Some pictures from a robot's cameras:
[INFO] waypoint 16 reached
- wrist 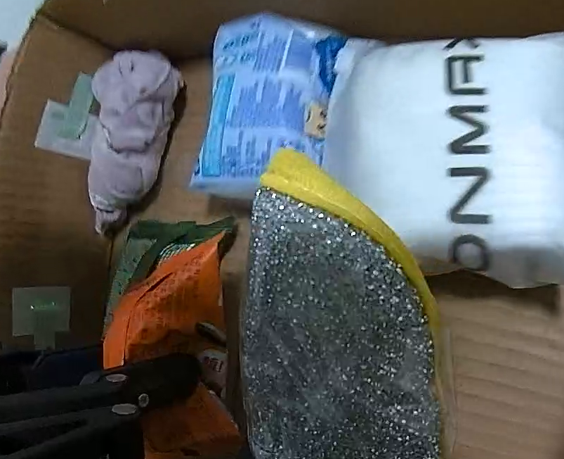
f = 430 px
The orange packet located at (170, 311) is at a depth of 0.149 m.
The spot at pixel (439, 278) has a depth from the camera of 0.172 m.
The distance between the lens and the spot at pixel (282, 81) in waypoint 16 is 0.184 m.
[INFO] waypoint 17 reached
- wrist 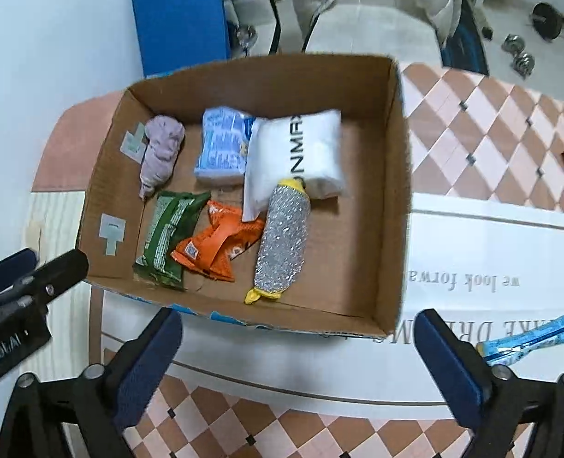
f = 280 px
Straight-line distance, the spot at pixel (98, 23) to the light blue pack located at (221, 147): 0.687 m.
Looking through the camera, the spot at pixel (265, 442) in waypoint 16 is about 0.084 m away.
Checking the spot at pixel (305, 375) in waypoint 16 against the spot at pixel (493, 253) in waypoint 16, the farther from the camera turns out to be the spot at pixel (493, 253) in waypoint 16.
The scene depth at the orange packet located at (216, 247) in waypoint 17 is 0.279 m.
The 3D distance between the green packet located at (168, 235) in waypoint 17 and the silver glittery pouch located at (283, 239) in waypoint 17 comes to 0.130 m.
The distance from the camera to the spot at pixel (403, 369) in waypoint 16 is 0.079 m.
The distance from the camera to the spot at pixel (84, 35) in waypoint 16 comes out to 0.230 m.
